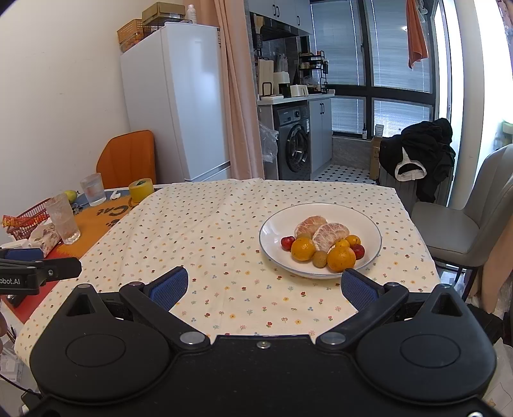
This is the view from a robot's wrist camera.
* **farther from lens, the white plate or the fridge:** The fridge
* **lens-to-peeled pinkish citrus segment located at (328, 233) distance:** 0.410 meters
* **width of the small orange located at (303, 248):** 0.039 meters
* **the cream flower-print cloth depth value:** 0.499 meters
